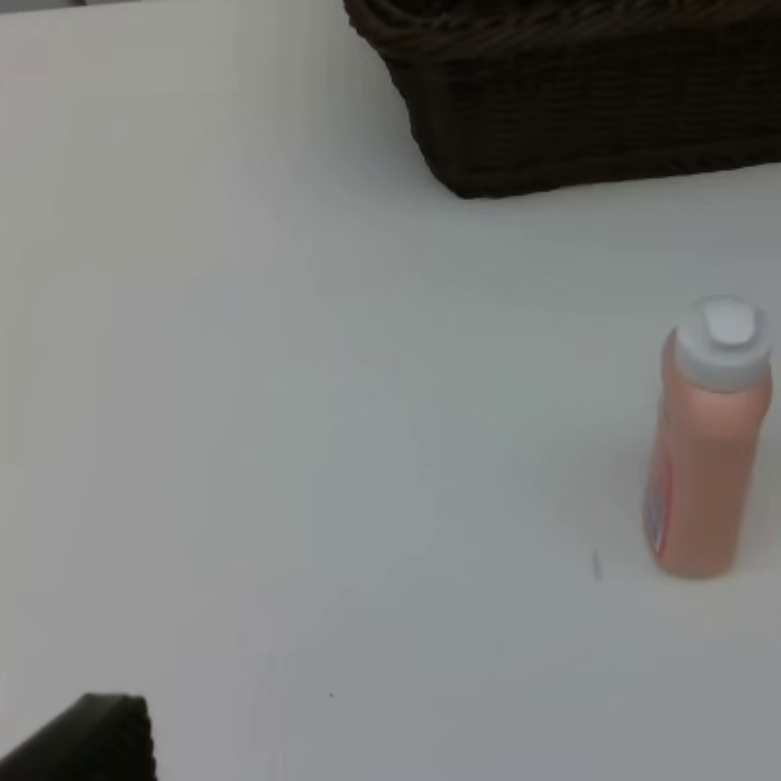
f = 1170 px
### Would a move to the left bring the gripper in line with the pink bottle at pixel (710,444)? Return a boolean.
false

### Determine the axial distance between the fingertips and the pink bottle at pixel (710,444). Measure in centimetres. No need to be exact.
23 centimetres

